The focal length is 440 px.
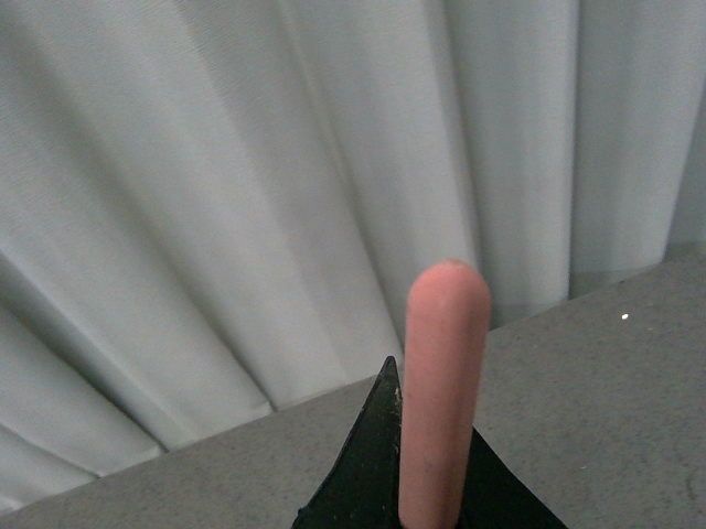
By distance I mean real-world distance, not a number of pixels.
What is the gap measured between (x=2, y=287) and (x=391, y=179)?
356mm

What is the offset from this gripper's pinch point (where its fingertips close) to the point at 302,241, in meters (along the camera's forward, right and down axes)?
(0.288, -0.053, -0.047)

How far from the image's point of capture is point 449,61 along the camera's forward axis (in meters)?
0.358

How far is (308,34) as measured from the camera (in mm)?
330

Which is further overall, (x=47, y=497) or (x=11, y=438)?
(x=47, y=497)

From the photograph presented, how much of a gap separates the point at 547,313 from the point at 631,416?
0.145m

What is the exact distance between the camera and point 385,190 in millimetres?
422

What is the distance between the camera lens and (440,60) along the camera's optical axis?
341mm

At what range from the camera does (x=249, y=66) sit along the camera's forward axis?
0.302 m

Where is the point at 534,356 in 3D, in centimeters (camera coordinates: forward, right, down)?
(48.4, 20.0, 9.6)

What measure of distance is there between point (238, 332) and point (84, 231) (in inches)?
7.34

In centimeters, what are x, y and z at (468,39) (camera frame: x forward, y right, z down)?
(37.3, 9.8, -19.8)

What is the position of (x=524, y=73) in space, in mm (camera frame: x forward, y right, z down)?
(381, 149, -172)

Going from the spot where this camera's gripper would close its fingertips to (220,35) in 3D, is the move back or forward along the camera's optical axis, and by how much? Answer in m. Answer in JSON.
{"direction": "forward", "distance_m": 0.184}

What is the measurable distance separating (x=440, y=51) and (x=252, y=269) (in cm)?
24.6

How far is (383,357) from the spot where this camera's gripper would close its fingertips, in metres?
0.423

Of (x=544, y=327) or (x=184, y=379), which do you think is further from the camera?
(x=544, y=327)

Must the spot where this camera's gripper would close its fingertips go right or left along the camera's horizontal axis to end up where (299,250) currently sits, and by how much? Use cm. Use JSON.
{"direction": "left", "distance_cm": 5.6}

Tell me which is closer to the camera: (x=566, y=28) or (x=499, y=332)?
(x=566, y=28)

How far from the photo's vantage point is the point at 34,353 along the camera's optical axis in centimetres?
40.0

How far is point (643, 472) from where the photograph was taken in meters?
0.371

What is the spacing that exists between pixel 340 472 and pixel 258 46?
0.305 metres

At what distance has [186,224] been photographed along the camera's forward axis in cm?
38.4

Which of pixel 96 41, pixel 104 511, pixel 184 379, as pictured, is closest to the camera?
pixel 96 41

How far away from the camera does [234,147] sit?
1.069ft

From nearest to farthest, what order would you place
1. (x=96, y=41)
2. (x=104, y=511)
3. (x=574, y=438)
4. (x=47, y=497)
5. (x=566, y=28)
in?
1. (x=96, y=41)
2. (x=566, y=28)
3. (x=574, y=438)
4. (x=104, y=511)
5. (x=47, y=497)

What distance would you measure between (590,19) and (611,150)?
140 millimetres
